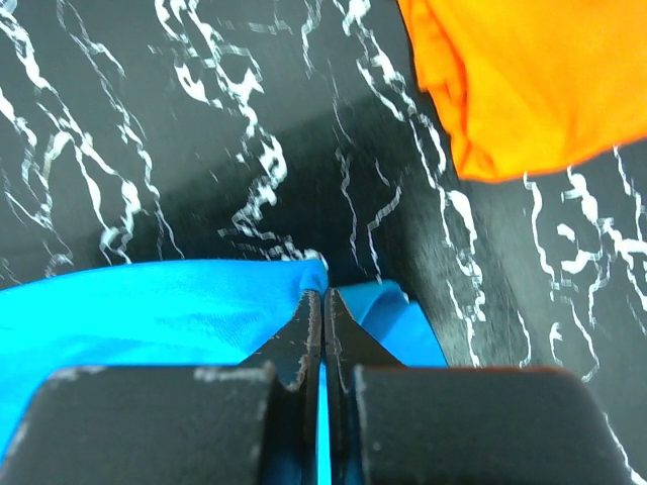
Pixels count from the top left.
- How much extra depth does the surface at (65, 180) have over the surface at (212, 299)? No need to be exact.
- Along the optical axis, the surface at (65, 180) is offset behind the surface at (212, 299) by 6 cm.
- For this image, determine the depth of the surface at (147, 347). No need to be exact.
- The picture puts the surface at (147, 347) at a depth of 24 cm.
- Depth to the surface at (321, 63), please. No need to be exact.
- The depth of the surface at (321, 63) is 25 cm.
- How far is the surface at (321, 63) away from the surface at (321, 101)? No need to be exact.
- From the surface at (321, 63) to the surface at (321, 101) it is 2 cm.
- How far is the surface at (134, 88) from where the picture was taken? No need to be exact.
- The surface at (134, 88) is at a depth of 27 cm.
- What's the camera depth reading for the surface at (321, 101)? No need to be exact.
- The range from the camera to the surface at (321, 101) is 25 cm.
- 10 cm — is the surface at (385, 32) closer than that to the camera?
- no
